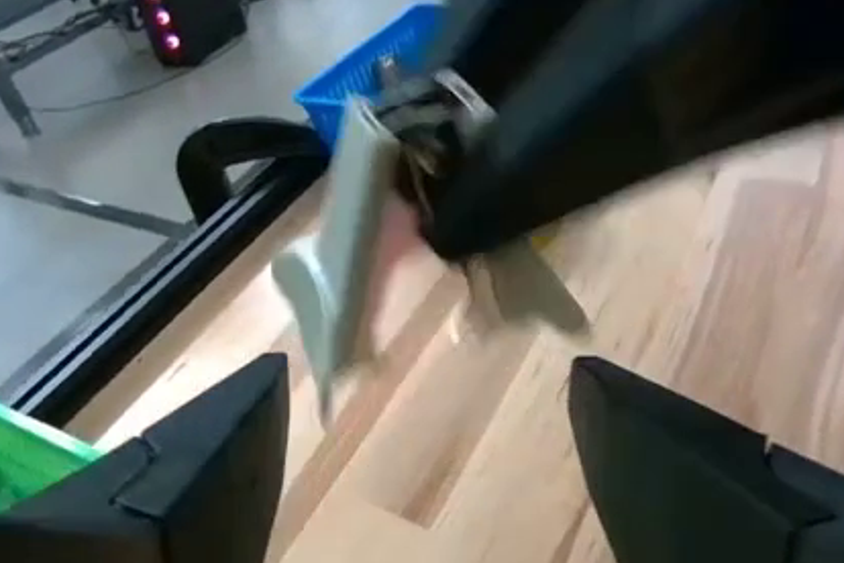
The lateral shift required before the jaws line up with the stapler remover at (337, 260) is 1.6 centimetres to the left.
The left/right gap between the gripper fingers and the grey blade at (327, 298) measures 1.7 centimetres to the left.
